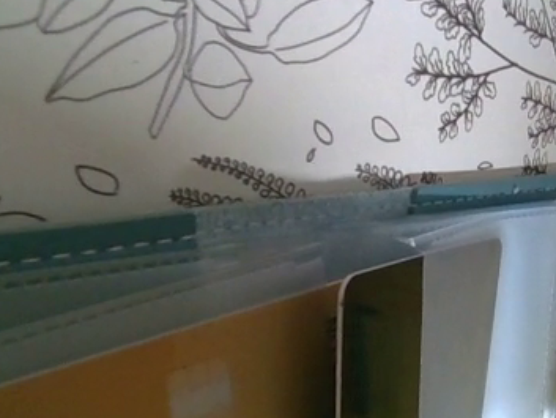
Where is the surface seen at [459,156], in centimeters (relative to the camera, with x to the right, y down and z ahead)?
(3.5, -1.0, 11.5)

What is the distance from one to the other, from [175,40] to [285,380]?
0.164 feet

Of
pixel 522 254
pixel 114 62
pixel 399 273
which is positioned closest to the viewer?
pixel 114 62

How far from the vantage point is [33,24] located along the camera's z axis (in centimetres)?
7.1

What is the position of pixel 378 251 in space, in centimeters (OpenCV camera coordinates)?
(1.7, 0.7, 10.1)

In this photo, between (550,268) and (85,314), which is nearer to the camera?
(85,314)

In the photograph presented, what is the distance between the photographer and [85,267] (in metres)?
0.077

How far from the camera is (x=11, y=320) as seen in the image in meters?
0.073

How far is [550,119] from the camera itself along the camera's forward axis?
13.1cm

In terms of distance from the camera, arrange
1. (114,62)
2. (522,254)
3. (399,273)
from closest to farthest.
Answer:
1. (114,62)
2. (399,273)
3. (522,254)

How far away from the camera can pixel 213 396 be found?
0.086 m

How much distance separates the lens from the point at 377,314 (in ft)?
0.309

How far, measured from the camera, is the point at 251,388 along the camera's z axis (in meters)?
0.089

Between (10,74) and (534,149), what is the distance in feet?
0.337

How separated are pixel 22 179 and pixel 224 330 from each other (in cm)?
3.2

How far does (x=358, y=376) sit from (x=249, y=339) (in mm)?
18

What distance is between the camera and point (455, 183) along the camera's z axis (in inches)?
4.51

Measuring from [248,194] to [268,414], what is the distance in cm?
3.2

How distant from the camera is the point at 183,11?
0.080m

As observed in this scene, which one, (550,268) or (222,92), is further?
(550,268)

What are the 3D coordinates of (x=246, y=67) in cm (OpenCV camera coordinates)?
(-0.4, -1.9, 8.6)

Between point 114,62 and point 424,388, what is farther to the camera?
point 424,388
